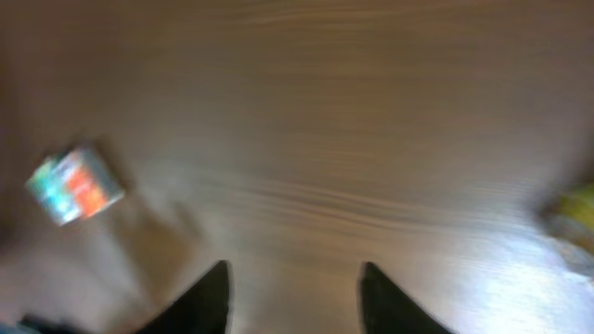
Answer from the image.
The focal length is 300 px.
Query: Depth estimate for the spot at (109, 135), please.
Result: In camera coordinates, the spot at (109, 135) has a depth of 36.8 cm.
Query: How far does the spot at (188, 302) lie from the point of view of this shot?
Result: The estimated depth of the spot at (188, 302) from the camera is 6.6 cm.
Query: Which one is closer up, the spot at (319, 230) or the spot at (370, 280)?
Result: The nearer to the camera, of the spot at (319, 230) and the spot at (370, 280), is the spot at (370, 280).
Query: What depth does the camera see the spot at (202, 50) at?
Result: The spot at (202, 50) lies at roughly 29.0 cm from the camera.
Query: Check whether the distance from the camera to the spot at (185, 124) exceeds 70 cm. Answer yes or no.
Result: no
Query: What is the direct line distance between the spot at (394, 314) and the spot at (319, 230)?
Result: The straight-line distance between the spot at (394, 314) and the spot at (319, 230) is 24.5 cm.
